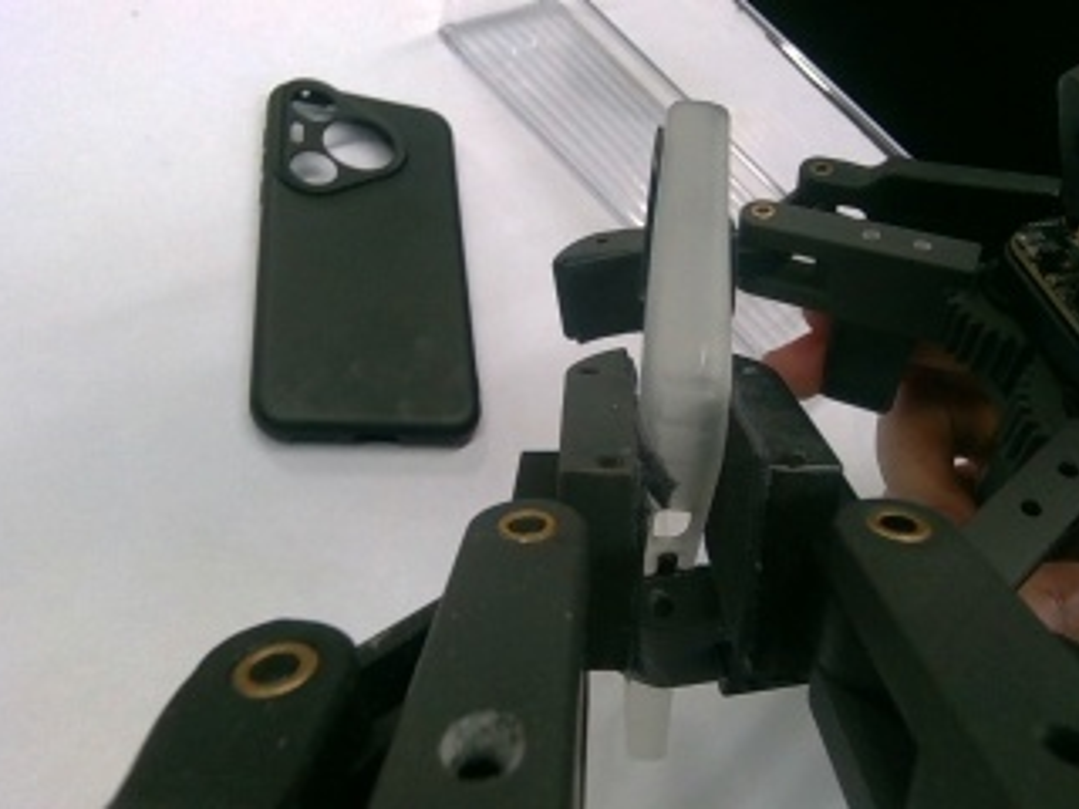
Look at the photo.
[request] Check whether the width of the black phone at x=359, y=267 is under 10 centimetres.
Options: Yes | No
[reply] Yes
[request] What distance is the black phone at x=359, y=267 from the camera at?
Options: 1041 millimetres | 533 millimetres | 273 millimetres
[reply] 273 millimetres
